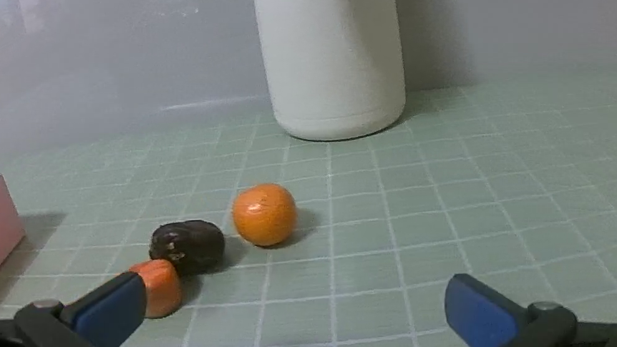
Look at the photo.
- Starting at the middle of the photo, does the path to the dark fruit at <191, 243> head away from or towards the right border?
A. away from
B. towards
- A.
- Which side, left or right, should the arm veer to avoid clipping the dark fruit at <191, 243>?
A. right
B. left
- A.
